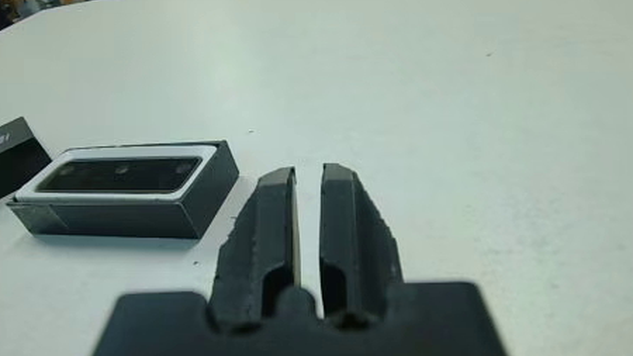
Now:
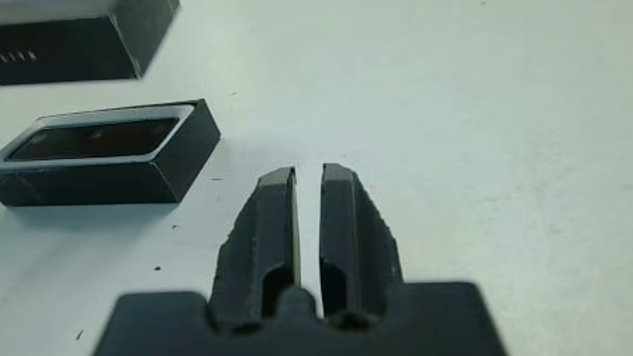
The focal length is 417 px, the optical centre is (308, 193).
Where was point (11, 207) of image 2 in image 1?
[38, 235]
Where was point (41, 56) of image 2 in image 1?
moved
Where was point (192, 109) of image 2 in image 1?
[214, 149]
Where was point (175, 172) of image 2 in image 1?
[197, 209]
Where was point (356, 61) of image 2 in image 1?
[368, 105]
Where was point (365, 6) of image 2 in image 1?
[376, 50]
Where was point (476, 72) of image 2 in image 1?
[481, 124]
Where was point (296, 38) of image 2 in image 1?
[310, 79]
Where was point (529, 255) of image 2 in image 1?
[529, 309]
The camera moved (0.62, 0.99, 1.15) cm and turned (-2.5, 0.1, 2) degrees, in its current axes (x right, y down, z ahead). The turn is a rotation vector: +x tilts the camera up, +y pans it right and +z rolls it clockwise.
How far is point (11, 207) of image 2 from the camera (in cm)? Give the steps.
Match in image 1: (38, 235)
Lens distortion: small
With the camera's turn undone = (38, 235) rotated by (2.5, -0.1, -2) degrees = (39, 226)
Parallax in x = 39 - 11 = 28 px
Pixels from centre = 39 - 308 = -269 px
Depth = (focal length × move right - pixels from centre × move ahead) / parallax = (417 × 0.62 - (-269) × 1.15) / 28 = (258.54 - (-309.35)) / 28 = 567.89 / 28 = 20.3 cm
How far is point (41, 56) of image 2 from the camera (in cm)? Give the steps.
Match in image 1: it moved, so can't triangulate
Estimated depth ≈ 14.9 cm
